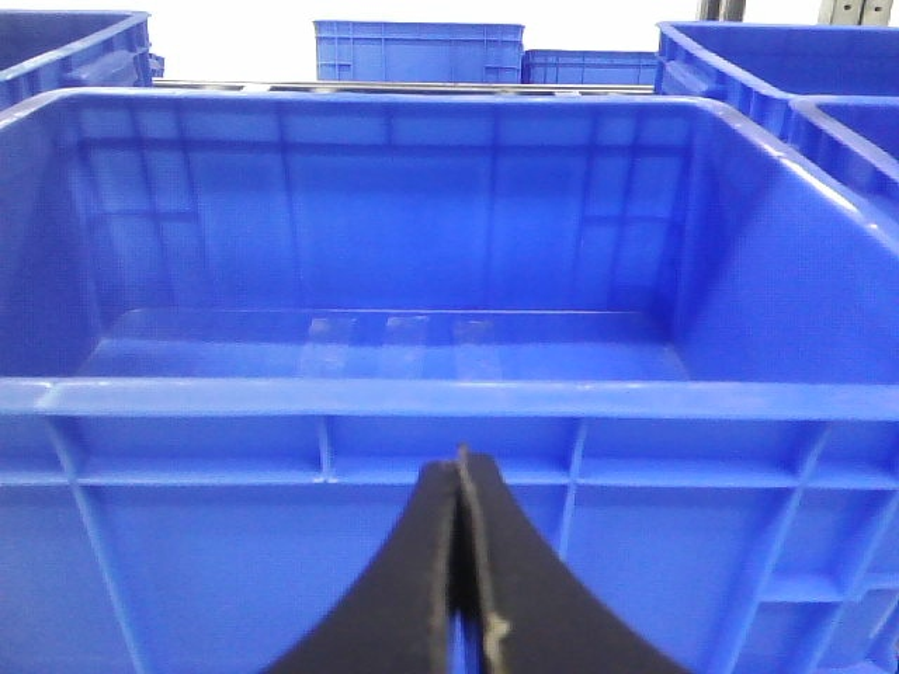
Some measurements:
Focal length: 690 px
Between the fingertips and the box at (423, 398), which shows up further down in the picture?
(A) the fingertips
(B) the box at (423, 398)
A
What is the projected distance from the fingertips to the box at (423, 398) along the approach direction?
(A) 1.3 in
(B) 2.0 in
B
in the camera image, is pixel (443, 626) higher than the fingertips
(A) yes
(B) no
B
